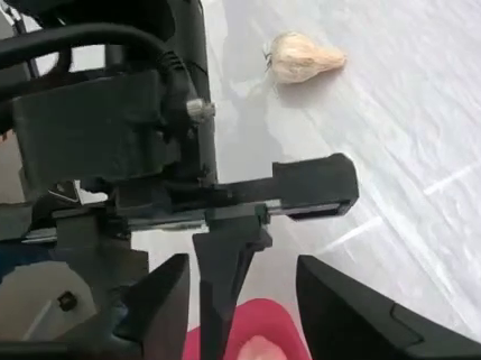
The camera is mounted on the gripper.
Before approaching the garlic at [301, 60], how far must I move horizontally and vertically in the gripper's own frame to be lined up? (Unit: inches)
Right by 2.4 inches, then up by 2.4 inches.

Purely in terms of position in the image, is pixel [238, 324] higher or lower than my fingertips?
Lower.

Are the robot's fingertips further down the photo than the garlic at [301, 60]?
Yes.

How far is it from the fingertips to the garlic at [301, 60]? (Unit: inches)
9.4 inches.

